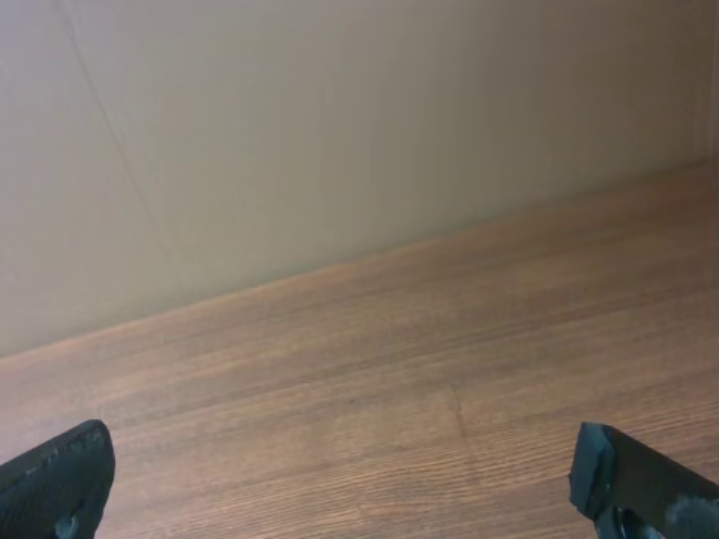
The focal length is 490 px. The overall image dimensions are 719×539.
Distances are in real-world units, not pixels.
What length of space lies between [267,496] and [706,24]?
2.184 ft

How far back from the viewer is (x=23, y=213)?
58.2 cm

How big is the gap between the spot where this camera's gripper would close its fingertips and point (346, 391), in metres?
0.31

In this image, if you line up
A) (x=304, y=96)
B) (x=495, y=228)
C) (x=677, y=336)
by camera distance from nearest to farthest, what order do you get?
(x=677, y=336) < (x=304, y=96) < (x=495, y=228)

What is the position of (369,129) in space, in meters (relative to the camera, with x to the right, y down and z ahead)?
(0.011, -0.165, 0.573)

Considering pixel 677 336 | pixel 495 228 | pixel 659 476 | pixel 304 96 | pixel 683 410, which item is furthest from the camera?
pixel 495 228

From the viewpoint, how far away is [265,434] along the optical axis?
1.239ft

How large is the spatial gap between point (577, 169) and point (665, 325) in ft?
0.98

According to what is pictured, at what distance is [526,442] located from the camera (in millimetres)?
309

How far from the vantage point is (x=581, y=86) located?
1.871 ft

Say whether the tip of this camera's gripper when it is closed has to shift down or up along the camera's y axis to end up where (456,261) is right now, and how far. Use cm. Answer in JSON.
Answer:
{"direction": "up", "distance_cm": 4.4}

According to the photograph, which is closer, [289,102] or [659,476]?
[659,476]

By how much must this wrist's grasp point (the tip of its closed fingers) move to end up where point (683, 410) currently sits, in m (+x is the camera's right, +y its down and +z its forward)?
(0.201, 0.052, 0.205)

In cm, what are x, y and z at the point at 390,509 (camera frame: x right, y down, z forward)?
(1.8, 14.4, 29.1)

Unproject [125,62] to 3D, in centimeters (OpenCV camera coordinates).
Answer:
(-25.6, -22.7, 52.1)

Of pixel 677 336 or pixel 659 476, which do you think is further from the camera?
pixel 677 336

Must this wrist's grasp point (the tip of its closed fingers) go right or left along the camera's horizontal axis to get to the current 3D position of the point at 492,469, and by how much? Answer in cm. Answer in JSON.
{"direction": "right", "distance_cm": 8.3}

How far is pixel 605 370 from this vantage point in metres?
0.34

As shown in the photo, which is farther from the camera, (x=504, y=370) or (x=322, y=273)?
(x=322, y=273)

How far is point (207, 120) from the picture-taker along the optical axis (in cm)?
55.4

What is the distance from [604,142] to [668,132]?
0.264 ft

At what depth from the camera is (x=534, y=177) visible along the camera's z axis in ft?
2.01

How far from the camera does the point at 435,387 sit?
0.38 meters

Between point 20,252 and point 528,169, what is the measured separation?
25.48 inches

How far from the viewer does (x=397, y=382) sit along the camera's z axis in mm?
393

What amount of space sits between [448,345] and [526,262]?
0.15m

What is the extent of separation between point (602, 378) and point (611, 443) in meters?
0.29
